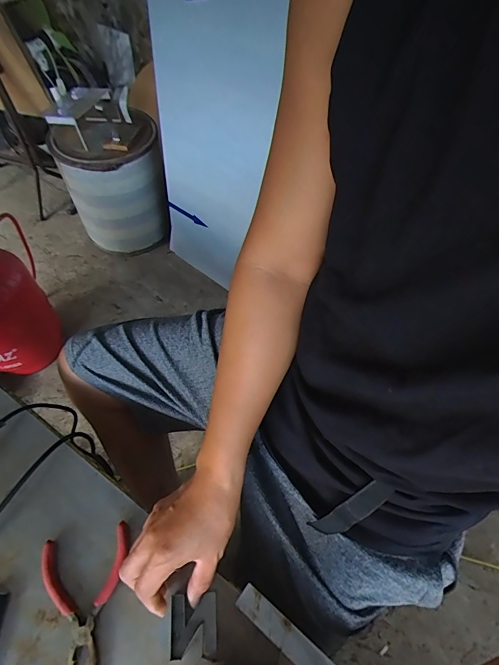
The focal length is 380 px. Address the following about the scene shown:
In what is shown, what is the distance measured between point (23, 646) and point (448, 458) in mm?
463

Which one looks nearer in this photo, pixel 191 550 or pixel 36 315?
pixel 191 550

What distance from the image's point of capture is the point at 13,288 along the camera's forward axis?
1.147 metres

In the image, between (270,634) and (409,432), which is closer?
(409,432)

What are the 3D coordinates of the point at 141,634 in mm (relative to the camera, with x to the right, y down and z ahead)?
(-113, 318, 395)

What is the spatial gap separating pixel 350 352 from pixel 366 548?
0.755 feet

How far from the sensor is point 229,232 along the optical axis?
1.634 meters

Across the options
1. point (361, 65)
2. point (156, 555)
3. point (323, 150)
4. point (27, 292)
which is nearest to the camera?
point (361, 65)

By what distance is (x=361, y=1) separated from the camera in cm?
20.0

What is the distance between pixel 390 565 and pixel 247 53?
1.333 meters

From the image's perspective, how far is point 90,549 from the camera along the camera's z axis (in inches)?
17.16

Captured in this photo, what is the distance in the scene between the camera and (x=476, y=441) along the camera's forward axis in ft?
0.783

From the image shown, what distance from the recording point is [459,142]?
0.191 metres

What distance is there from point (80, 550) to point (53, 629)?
74mm

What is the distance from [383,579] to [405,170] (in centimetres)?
41.2

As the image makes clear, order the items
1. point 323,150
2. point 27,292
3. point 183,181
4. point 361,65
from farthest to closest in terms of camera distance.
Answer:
point 183,181
point 27,292
point 323,150
point 361,65

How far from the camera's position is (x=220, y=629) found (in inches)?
15.64

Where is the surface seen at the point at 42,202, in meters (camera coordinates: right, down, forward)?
(-1.045, -0.653, 1.892)

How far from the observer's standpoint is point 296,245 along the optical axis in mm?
351

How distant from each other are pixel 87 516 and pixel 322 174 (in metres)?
0.460

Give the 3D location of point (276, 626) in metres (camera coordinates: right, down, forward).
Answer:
(0.028, 0.312, 0.400)

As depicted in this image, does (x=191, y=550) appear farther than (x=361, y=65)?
Yes

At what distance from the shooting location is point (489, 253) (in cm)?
19.4
